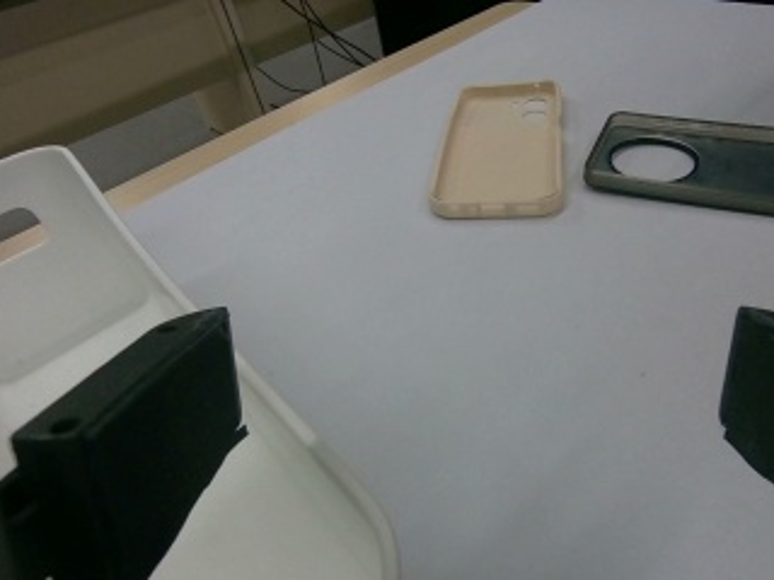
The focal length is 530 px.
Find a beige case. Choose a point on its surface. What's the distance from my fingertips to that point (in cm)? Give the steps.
Where the fingertips would meet: at (482, 325), depth ≈ 11.4 cm
Beige case: at (499, 163), depth ≈ 36.4 cm
Ahead = object depth - fingertip depth = 36.4 - 11.4 = 25.0 cm
Right of the fingertips ≈ 3.3 cm
Down from the fingertips ≈ -9.6 cm
Straight-line distance = √(ahead² + right² + down²) = √(25.0² + 3.3² + (-9.6)²) = 27.0 cm
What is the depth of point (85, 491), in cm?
5.7
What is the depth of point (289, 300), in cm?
29.1
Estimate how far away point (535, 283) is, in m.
0.27
